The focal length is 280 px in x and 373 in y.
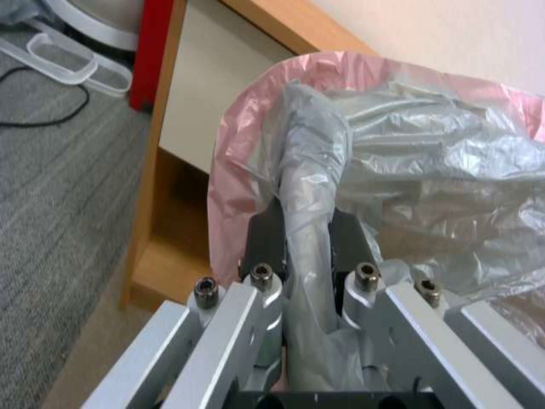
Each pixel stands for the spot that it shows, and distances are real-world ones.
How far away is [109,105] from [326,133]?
85.2 cm

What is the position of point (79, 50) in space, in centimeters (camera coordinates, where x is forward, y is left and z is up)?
(83.3, 58.5, 35.0)

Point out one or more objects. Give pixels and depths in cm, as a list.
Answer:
- garbage bag (309,171): 10.8 cm

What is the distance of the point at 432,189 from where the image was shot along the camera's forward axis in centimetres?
15.0

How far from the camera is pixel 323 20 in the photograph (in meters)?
0.44

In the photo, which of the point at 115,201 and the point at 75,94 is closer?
the point at 115,201

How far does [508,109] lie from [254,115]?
0.15 meters

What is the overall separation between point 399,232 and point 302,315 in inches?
3.60

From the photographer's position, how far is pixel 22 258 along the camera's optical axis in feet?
1.50

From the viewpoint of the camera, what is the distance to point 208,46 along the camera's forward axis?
28.0 centimetres

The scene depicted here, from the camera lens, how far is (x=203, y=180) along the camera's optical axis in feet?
2.22

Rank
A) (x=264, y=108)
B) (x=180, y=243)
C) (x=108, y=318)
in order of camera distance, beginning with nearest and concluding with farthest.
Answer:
(x=264, y=108) < (x=108, y=318) < (x=180, y=243)

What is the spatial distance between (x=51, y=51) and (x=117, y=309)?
66.0cm

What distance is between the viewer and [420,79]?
14.9 cm

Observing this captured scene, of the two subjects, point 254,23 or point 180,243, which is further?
point 180,243

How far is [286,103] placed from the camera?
0.13 meters

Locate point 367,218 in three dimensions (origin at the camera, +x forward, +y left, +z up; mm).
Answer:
(155, -53, -6)

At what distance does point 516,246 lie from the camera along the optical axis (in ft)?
0.52
